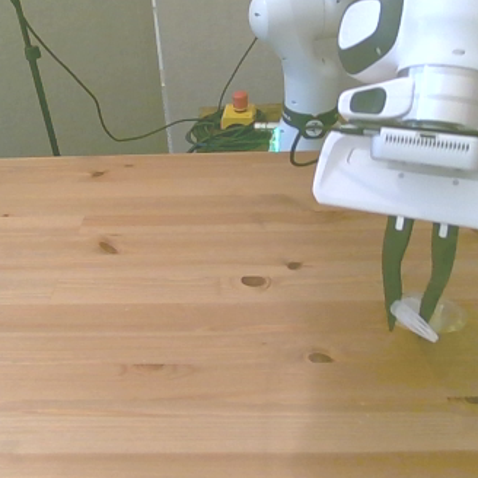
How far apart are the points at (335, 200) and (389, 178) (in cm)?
5.1
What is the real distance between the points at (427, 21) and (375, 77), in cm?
9.5
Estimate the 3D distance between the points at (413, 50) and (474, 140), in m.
0.09
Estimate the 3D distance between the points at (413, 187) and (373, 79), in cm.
13.1
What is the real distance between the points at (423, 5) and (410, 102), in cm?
8.3
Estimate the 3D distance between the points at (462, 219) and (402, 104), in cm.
10.7
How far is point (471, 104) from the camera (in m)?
0.46
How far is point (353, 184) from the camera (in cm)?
51.3
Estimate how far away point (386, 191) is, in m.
0.50
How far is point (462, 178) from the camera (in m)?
0.47
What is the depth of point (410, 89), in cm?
47.6
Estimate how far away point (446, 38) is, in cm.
46.6
